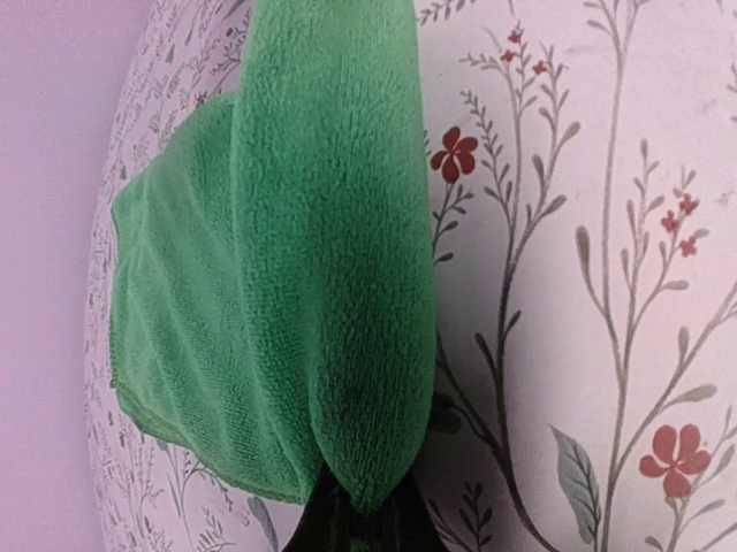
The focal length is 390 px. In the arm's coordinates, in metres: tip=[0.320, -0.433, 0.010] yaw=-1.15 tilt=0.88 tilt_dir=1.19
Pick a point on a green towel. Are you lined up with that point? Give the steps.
Green towel: at (272, 328)
Going straight down, the gripper lands at: (386, 460)
Offset right in the picture ≈ -0.005 m
Offset up in the picture ≈ 0.037 m
Picture right, in the arm's axes = (cos(yaw), sin(yaw)) = (cos(-1.15), sin(-1.15)) = (0.408, -0.913)
Picture up, in the arm's axes = (-sin(yaw), cos(yaw)) = (0.913, 0.408)
Move = offset right · picture right + offset up · picture up = -0.005 · (0.408, -0.913) + 0.037 · (0.913, 0.408) = (0.032, 0.020) m
New position = tip + move = (0.320, -0.433) + (0.032, 0.020) = (0.352, -0.413) m
Length of the move = √(0.032² + 0.020²) = 0.038 m
Lined up (within 0.02 m)? 0.038 ≥ 0.02, so no
